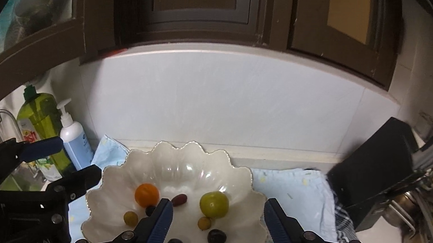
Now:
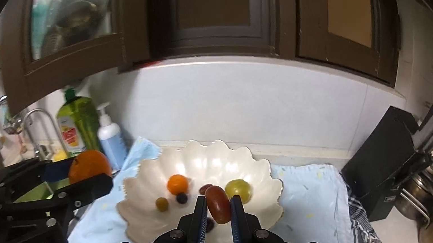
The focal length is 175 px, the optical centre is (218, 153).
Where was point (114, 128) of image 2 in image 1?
[76, 128]
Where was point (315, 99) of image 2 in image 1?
[306, 99]
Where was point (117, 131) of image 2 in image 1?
[79, 132]
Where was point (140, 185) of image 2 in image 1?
[106, 198]
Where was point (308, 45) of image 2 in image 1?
[303, 36]
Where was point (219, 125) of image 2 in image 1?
[193, 125]
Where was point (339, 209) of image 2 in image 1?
[325, 220]
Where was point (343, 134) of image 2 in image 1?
[332, 138]
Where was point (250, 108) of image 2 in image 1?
[231, 106]
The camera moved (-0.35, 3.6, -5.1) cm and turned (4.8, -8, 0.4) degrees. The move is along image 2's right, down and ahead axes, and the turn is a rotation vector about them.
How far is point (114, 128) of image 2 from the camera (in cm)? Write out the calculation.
Same point in image 1: (76, 128)
Lens distortion: too large to triangulate
Estimated depth: about 36.5 cm
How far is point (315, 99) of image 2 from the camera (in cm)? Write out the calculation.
Same point in image 1: (306, 99)
Lens distortion: too large to triangulate
Estimated depth: about 31.8 cm
